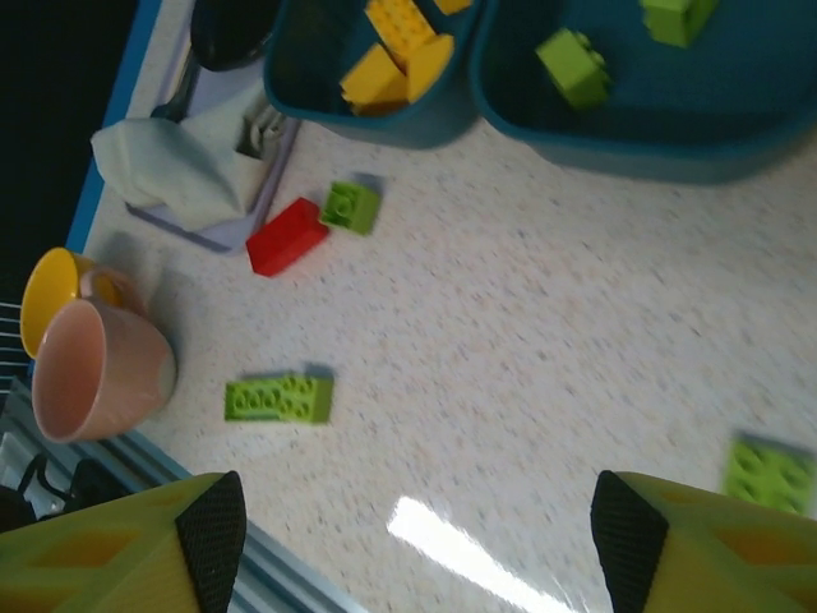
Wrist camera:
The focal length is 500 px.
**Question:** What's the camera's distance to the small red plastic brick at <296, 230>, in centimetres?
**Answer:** 36.8 cm

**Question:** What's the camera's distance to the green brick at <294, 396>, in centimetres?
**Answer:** 35.0 cm

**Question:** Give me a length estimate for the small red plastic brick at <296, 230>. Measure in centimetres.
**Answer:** 6.7 cm

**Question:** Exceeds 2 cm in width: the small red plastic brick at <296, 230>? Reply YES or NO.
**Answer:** YES

